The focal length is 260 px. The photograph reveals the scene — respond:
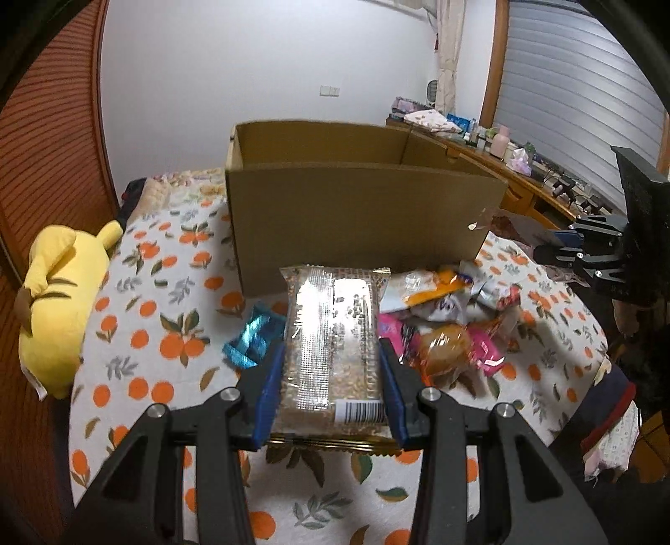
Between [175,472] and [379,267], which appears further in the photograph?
[379,267]

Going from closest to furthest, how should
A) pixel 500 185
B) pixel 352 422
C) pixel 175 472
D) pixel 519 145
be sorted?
pixel 175 472, pixel 352 422, pixel 500 185, pixel 519 145

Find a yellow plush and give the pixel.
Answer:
(59, 294)

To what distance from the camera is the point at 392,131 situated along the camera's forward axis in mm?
393

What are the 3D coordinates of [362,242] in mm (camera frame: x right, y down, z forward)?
(27, -34, 233)

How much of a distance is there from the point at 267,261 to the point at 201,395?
12.3cm

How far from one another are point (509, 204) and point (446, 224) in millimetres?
1333

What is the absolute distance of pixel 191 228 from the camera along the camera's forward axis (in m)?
0.315

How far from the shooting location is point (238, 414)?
6.9 centimetres

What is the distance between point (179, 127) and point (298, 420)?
2.159 meters

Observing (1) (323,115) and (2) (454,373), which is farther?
(1) (323,115)

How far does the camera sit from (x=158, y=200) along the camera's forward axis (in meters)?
0.775

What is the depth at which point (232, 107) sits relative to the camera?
1536 mm

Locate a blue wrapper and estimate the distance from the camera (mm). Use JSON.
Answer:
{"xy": [251, 342], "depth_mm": 182}

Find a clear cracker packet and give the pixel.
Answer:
(333, 336)

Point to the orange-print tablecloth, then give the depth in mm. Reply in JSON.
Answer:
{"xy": [147, 336], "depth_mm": 185}

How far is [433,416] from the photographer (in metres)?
0.066

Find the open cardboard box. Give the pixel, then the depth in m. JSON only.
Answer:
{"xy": [356, 218], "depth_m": 0.212}

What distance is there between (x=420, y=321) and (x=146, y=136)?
2.208 metres

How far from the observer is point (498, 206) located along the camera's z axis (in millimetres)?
267

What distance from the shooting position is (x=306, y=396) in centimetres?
9.4

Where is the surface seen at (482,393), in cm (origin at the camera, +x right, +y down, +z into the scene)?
(13.0, 9.9, 18.0)
